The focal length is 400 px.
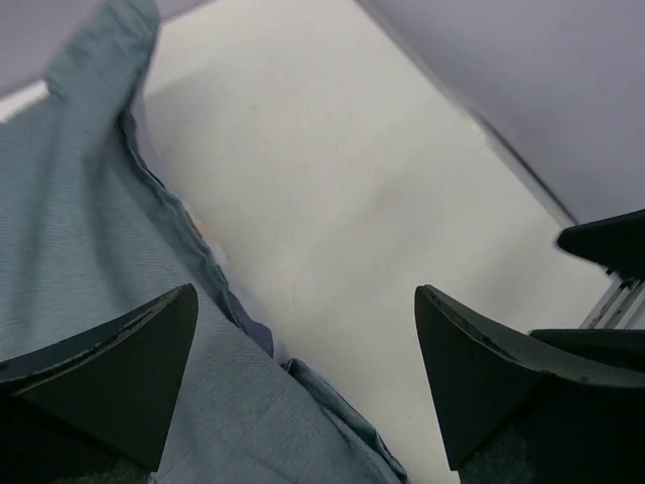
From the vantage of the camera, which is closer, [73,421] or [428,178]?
[73,421]

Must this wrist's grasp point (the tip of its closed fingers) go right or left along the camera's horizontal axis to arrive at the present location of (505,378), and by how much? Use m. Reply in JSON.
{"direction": "right", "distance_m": 0.042}

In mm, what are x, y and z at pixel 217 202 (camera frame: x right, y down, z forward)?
(-127, -52, 490)

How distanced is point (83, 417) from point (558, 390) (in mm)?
87

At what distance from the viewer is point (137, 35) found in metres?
0.38

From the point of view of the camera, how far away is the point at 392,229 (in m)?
0.53

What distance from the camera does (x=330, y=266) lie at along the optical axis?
1.634 ft

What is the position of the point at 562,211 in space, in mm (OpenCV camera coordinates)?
(378, -51, 611)

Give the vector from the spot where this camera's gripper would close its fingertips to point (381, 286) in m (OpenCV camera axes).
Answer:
(0.083, 0.037, 0.356)

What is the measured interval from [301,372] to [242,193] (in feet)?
0.75

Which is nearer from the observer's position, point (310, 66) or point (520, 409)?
point (520, 409)

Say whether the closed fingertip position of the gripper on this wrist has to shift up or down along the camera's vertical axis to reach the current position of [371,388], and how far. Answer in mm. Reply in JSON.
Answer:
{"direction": "down", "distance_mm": 155}

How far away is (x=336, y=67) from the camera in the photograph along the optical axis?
1.922 ft

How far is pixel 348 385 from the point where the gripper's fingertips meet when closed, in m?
0.35

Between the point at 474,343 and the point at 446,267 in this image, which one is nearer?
the point at 474,343

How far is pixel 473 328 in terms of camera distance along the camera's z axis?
3.88 inches

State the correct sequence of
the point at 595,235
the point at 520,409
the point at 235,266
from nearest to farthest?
the point at 520,409, the point at 595,235, the point at 235,266

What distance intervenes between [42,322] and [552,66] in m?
0.65

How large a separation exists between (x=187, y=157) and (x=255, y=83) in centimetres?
14.7

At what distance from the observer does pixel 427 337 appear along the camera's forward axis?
0.439 feet

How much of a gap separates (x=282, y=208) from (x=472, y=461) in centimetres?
43.1

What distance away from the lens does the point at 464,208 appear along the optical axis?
0.57 m

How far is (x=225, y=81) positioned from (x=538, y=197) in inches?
19.48

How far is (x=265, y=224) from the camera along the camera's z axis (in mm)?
495

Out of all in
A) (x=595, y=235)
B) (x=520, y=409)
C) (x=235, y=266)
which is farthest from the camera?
(x=235, y=266)

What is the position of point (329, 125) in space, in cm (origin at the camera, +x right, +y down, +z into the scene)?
(1.3, -16.5, 55.5)

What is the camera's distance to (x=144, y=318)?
108mm
